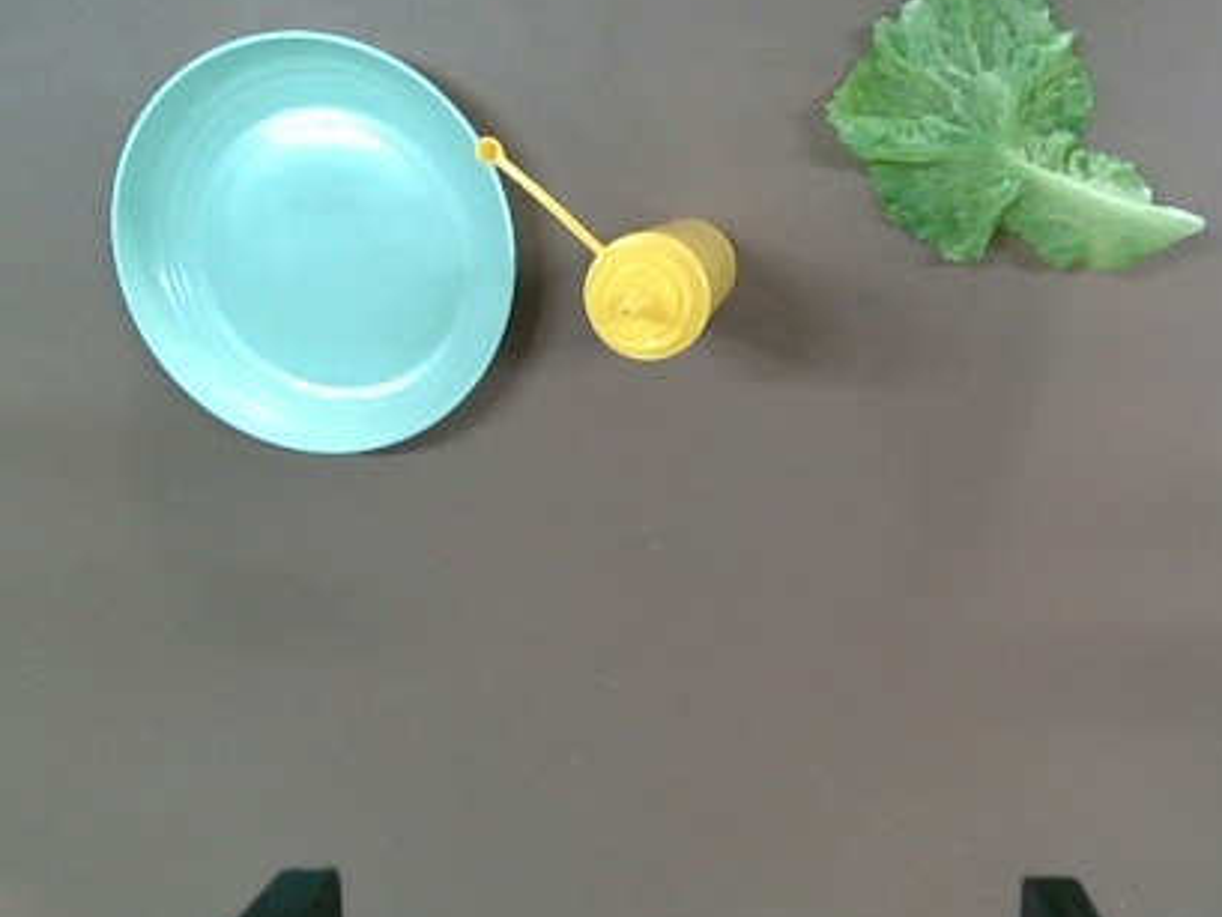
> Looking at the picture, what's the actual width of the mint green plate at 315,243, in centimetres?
Looks like 19.7 centimetres.
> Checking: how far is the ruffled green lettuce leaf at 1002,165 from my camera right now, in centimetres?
52.7 centimetres, roughly.
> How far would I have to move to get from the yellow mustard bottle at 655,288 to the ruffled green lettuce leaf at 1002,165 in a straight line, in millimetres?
Somewhere around 197 millimetres.
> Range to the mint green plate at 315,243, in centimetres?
57.0 centimetres from the camera.
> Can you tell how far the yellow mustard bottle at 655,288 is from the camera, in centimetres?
Roughly 41.9 centimetres.
